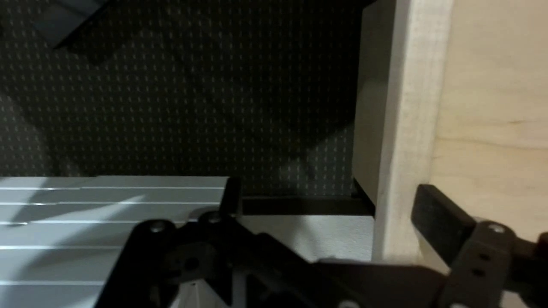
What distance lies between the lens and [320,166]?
93.1 centimetres

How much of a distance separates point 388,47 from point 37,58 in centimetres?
88.5

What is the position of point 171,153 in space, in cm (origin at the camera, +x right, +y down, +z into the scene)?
(-30.3, -0.5, 92.0)

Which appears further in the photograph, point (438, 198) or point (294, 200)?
point (294, 200)

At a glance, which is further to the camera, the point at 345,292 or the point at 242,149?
the point at 242,149

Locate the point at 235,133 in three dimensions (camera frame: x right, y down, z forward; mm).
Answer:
(-114, -62, 904)

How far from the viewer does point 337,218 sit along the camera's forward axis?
0.86 metres

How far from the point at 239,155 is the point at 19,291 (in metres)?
0.61

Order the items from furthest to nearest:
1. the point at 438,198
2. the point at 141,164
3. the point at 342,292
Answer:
the point at 141,164, the point at 438,198, the point at 342,292

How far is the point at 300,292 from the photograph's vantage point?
0.07 m

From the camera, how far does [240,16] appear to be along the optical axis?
81.6 cm

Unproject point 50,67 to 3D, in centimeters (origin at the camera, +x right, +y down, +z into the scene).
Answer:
(-60.4, -23.7, 84.6)

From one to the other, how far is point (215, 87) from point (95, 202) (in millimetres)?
422

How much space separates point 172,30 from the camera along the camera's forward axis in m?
0.82

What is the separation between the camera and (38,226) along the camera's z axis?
1.687ft

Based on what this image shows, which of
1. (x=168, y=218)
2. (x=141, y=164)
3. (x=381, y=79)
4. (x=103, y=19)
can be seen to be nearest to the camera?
(x=168, y=218)

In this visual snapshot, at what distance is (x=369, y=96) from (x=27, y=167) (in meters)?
0.98

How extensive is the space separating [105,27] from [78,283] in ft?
2.25

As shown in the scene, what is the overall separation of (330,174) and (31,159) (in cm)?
87.9

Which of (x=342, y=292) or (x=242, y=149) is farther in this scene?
(x=242, y=149)

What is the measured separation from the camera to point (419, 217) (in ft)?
0.52

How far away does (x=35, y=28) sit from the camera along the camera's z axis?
2.596 feet

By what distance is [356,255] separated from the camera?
69.8cm
